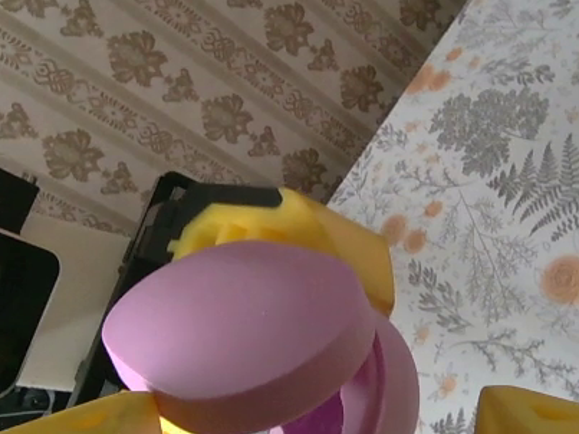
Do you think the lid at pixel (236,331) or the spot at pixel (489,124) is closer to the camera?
the lid at pixel (236,331)
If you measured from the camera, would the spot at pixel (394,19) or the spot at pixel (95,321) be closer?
the spot at pixel (95,321)
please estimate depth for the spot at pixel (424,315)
roughly 0.528 m
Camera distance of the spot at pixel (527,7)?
roughly 0.615 m
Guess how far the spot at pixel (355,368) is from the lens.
roughly 0.090 m
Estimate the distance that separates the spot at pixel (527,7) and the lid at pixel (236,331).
roughly 0.642 m
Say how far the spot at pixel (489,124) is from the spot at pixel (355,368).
roughly 0.540 m
